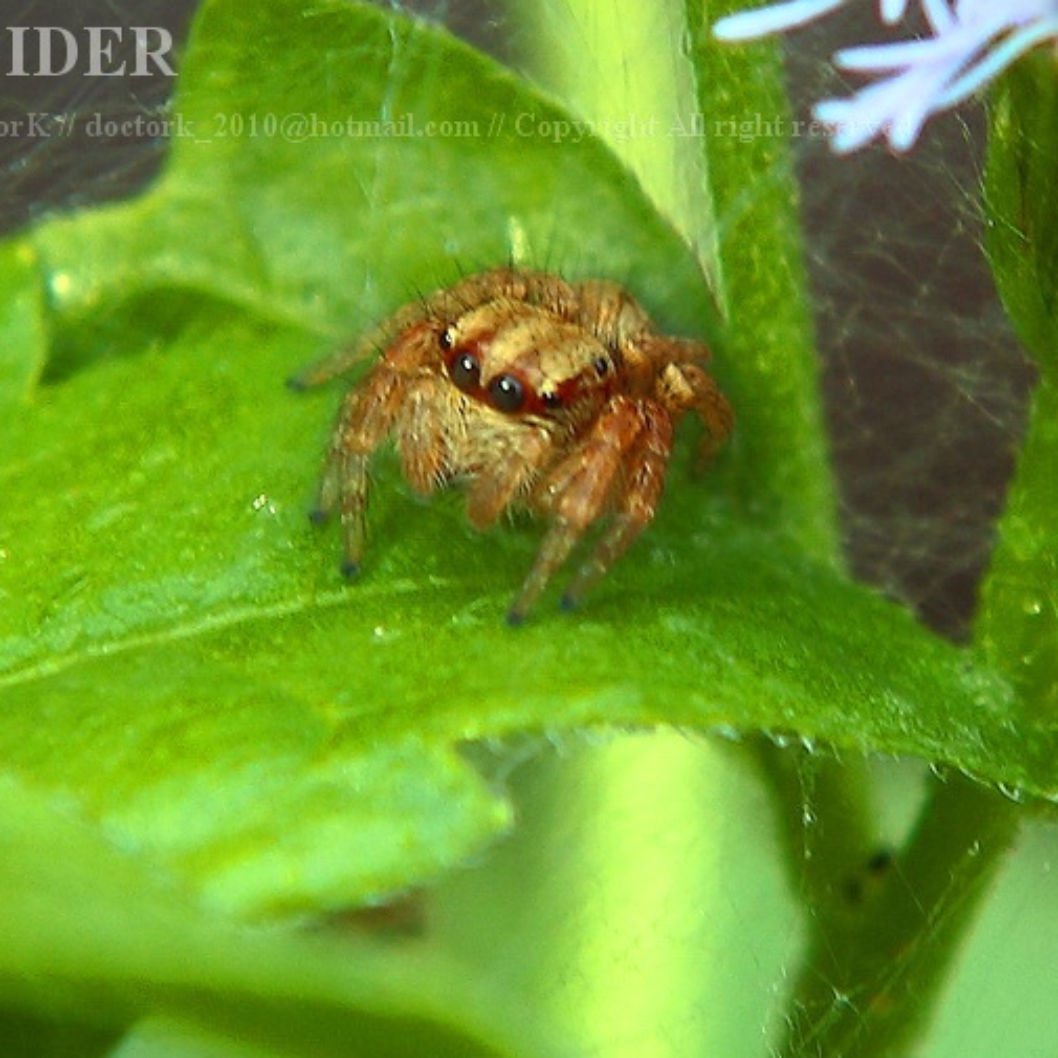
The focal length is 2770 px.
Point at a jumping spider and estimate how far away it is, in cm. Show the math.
Pixel: (524, 411)
Endpoints: (294, 382), (730, 411)
Span in the image = sqrt((730 - 294)^2 + (411 - 382)^2) = 437 px
Real span: about 1.2 cm
Depth = focal length * real span / span in the image = 2770 * 1.2 / 437 = 7.6 cm
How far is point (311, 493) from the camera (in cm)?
7.0
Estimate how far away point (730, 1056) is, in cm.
8.6
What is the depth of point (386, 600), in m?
0.07
